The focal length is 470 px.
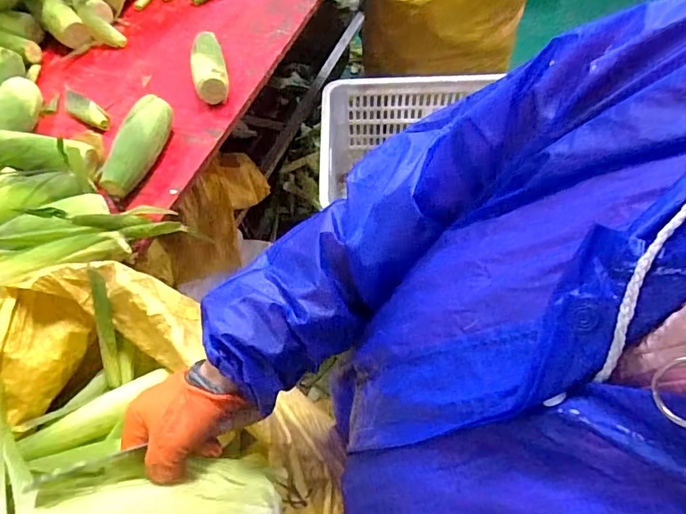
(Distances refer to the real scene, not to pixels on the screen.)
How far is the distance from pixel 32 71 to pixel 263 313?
3.259 feet

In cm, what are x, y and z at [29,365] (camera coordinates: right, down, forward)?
(-40.5, 14.0, 60.6)

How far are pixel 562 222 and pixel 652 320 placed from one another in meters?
0.07

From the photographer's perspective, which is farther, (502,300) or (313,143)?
(313,143)

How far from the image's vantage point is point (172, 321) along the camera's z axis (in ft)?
2.01

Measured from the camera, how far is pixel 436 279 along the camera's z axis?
28.9cm

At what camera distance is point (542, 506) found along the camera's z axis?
0.642 ft

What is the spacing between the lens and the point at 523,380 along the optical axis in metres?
0.21

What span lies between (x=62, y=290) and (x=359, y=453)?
0.49 m

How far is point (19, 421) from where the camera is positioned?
0.60m

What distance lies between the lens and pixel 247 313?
38.2cm

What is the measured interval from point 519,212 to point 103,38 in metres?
1.12

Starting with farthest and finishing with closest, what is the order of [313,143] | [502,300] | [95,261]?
[313,143] > [95,261] > [502,300]

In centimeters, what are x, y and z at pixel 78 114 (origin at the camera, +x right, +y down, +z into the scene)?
(-52.5, -28.2, 93.1)

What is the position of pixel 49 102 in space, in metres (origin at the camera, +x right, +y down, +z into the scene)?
(-0.599, -0.316, 0.957)

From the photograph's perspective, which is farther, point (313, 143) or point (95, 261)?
point (313, 143)

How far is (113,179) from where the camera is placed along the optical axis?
77.7 cm

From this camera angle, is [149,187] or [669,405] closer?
[669,405]

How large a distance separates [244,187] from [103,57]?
19.13 inches

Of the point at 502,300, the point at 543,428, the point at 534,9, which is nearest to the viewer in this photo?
the point at 543,428

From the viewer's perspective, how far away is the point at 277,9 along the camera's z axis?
1141 mm

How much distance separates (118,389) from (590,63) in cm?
63.6

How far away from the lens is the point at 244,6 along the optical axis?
1151 millimetres
